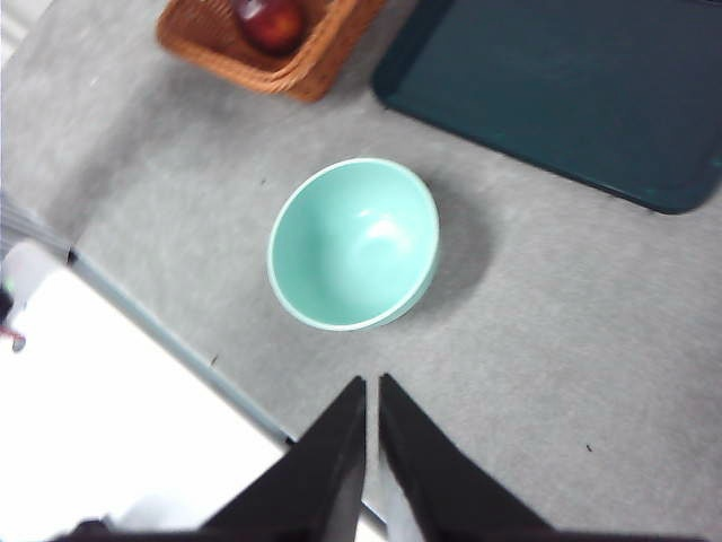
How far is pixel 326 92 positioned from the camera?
0.455m

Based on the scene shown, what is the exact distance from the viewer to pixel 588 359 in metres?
0.307

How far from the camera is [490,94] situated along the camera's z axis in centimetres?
38.8

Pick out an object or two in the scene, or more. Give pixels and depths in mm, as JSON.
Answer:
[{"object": "bowl", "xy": [354, 244], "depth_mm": 385}]

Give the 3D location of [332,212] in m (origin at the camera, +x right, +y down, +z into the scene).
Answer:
(-0.028, -0.042, 0.374)

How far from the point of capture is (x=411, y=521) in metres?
0.079

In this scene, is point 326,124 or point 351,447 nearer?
point 351,447

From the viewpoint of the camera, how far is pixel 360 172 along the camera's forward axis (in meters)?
0.354

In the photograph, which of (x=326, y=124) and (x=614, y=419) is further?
(x=326, y=124)

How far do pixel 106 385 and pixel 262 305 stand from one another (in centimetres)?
15.9

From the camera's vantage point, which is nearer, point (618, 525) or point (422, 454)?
point (422, 454)

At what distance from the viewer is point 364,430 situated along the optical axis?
0.106 metres

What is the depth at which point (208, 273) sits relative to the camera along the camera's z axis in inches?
17.20

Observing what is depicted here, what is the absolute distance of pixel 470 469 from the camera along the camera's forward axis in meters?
0.080

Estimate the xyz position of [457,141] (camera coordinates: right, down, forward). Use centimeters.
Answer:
(6.7, -9.8, 38.9)

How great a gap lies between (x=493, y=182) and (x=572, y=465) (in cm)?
19.2

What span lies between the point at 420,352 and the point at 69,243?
1.269 feet

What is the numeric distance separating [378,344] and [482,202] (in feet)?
0.414
